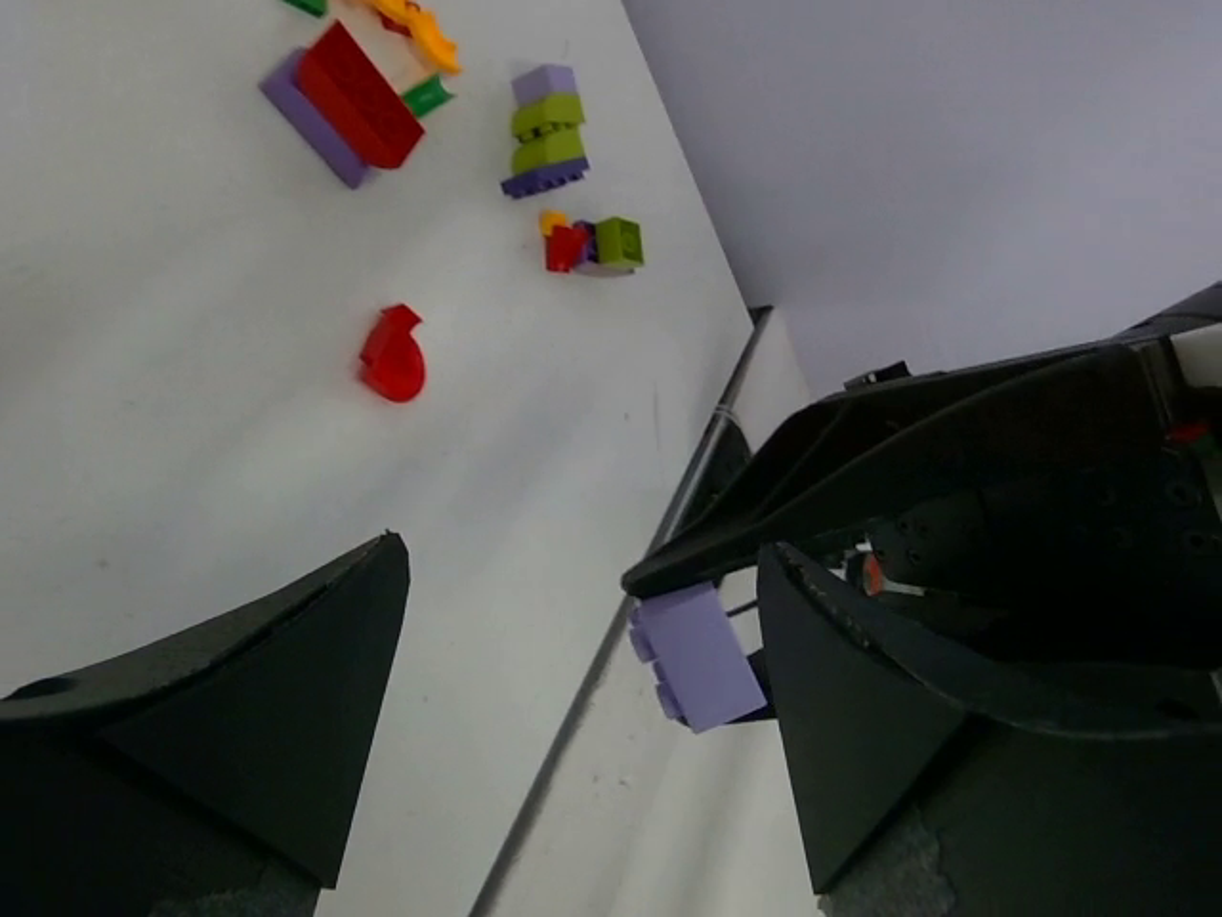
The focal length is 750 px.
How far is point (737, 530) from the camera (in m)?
0.181
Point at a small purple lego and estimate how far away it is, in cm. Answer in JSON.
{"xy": [531, 182], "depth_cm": 48.3}
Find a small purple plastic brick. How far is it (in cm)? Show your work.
Position in the image: (707, 682)
Edge pixels: (664, 596), (722, 723)
Span in the image = √((722 − 664)² + (723 − 596)²) = 140 px
Real span ≈ 3.4 cm
Depth = focal length × real span / span in the image = 750 × 3.4 / 140 = 18.2 cm
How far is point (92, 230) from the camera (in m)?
0.291
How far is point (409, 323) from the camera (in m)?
0.399
